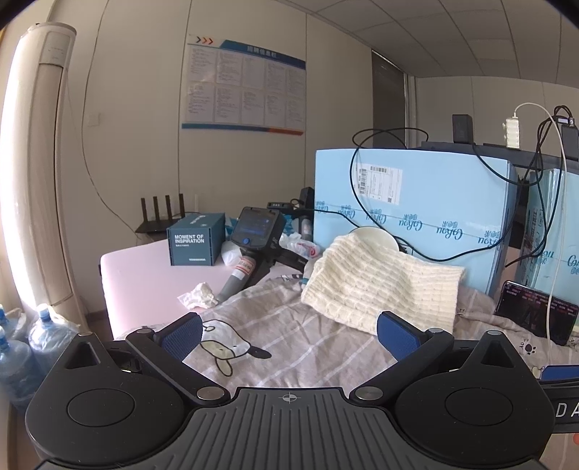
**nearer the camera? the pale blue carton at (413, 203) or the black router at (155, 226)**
The pale blue carton is closer to the camera.

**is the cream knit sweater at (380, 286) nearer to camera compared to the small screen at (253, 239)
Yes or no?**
yes

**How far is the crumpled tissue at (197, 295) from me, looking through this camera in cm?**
The depth is 43.5 centimetres.

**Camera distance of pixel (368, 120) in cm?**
Looks like 286.7 centimetres.

